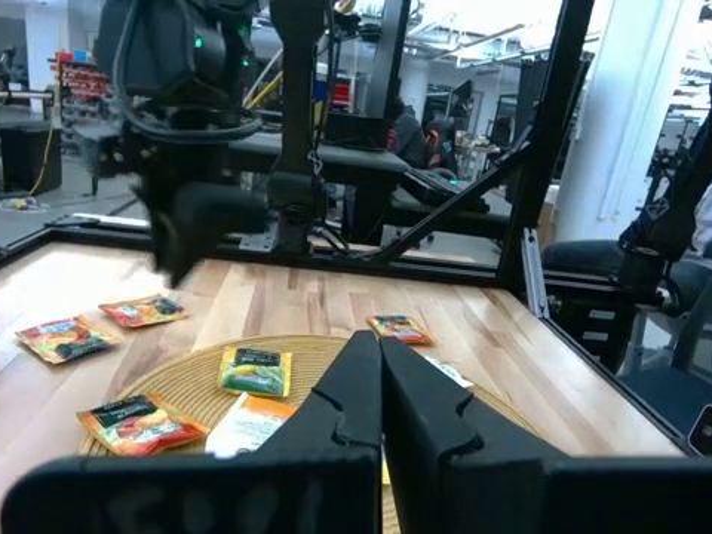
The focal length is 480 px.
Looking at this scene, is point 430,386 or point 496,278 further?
point 496,278

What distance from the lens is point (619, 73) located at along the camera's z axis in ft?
10.142

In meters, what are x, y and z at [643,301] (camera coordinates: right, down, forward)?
(0.516, 0.063, 0.877)

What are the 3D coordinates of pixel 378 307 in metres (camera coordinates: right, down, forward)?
(0.031, 0.056, 0.664)

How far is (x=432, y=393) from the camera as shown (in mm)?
76

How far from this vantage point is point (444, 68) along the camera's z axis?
397.7cm

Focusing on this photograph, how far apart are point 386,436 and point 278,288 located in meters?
0.603

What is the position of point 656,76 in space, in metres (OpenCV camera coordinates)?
(1.869, -1.188, 3.044)

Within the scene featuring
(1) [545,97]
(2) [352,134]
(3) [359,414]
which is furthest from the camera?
(2) [352,134]

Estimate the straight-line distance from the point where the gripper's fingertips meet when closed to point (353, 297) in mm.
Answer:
580

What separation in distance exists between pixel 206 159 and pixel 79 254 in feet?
1.518

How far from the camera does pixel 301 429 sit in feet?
0.209

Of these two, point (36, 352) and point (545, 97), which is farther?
point (545, 97)

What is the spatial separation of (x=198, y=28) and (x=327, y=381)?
31.2 cm

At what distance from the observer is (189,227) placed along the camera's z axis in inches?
13.58

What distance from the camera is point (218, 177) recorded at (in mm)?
362

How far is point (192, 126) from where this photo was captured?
33.0cm

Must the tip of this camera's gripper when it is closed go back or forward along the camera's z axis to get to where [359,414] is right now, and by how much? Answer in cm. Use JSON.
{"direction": "back", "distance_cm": 4.1}

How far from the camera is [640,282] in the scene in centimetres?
87.7

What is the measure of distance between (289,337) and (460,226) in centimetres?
44.7

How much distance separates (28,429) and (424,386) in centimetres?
37.2

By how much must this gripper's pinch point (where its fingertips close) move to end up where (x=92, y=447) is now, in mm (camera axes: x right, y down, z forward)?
(-190, 105, 215)

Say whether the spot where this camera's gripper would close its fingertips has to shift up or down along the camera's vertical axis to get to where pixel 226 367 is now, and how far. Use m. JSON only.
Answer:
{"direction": "down", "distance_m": 0.073}

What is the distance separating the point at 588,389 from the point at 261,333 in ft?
1.187

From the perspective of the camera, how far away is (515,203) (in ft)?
2.519

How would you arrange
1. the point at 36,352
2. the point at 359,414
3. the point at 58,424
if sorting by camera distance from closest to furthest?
the point at 359,414 < the point at 58,424 < the point at 36,352

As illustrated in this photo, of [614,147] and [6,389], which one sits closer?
[6,389]
